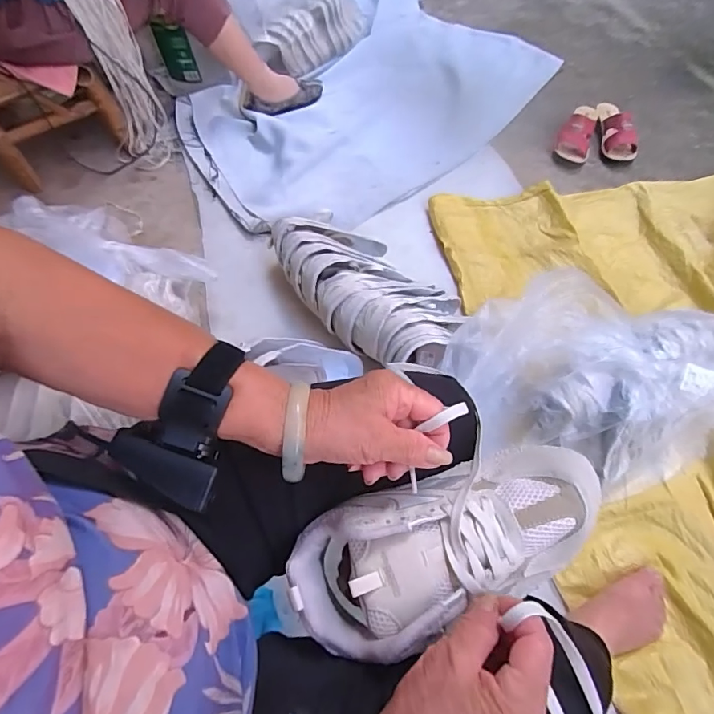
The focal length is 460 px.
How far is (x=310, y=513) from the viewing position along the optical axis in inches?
14.52

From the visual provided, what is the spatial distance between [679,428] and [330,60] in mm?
1293

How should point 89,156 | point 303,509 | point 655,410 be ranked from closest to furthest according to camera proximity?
point 303,509, point 655,410, point 89,156

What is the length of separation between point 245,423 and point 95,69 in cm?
111.9

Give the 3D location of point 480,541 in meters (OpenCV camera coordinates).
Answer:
(0.088, 0.130, 0.324)

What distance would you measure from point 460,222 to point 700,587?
78.4 cm

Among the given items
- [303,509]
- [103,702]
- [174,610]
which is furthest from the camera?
[303,509]

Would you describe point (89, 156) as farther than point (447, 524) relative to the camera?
Yes

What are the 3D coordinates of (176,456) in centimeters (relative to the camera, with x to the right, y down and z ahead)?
(-11.2, 6.2, 29.3)

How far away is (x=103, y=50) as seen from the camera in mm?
980

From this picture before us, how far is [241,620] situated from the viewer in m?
0.33

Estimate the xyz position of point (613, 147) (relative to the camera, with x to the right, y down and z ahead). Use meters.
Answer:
(0.658, -0.539, 1.148)

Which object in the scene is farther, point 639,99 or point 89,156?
point 639,99

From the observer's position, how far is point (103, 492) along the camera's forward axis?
29.8 cm

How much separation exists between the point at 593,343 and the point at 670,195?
697mm

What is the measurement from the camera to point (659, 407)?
0.67m

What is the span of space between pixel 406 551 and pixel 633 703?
0.55m

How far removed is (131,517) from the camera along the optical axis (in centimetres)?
29.5

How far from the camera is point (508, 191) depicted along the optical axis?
1.11 m

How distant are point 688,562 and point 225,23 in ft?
4.68

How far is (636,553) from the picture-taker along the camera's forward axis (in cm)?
69.5

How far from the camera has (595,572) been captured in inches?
26.91

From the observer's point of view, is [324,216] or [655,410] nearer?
[655,410]
